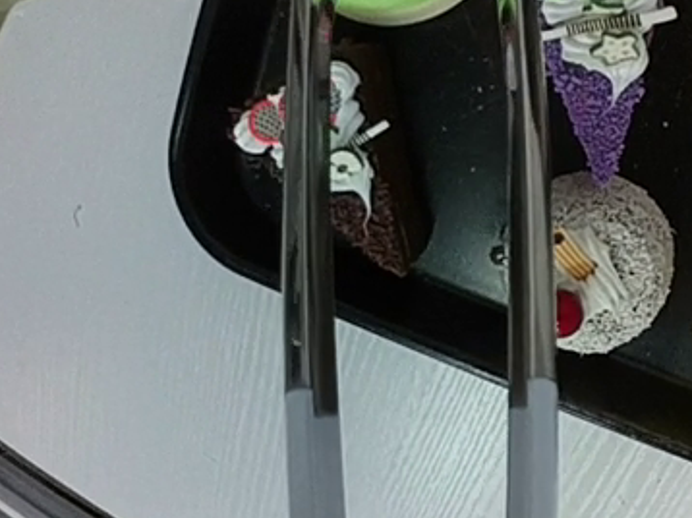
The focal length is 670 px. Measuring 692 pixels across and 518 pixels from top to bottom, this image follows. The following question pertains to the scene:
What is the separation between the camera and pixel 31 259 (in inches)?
11.67

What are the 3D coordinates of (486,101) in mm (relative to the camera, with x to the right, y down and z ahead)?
(44, -50, 203)

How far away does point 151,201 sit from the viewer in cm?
26.1

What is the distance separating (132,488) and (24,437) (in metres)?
0.079

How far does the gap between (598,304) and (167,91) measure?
0.572 feet

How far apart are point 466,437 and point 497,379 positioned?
4.7 cm

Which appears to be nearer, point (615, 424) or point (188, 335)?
point (615, 424)

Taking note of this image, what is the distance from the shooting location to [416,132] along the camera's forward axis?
0.214 meters

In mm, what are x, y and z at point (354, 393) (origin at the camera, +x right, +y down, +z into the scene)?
(3, 51, 250)

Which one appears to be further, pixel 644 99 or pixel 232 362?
pixel 232 362

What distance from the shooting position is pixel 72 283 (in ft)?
0.950

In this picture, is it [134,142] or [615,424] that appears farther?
[134,142]

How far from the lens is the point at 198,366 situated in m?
0.274

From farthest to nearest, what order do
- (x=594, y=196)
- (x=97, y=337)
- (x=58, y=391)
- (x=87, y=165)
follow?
(x=58, y=391)
(x=97, y=337)
(x=87, y=165)
(x=594, y=196)

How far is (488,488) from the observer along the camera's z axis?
24.0cm

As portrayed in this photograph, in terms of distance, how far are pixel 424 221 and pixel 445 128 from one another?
0.105 feet

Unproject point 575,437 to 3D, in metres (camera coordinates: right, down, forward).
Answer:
(0.081, 0.064, 0.222)

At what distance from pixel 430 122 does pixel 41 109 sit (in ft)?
0.577

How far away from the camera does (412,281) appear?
0.226m

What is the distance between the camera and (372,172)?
0.621ft

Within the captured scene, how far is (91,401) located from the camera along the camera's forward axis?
30.6 centimetres

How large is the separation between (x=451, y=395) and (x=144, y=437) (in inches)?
6.04

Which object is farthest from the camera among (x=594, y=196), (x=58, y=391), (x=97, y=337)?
(x=58, y=391)
